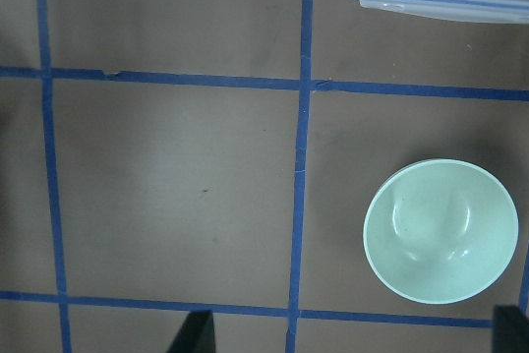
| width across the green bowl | 5.2 in |
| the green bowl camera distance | 17.7 in |
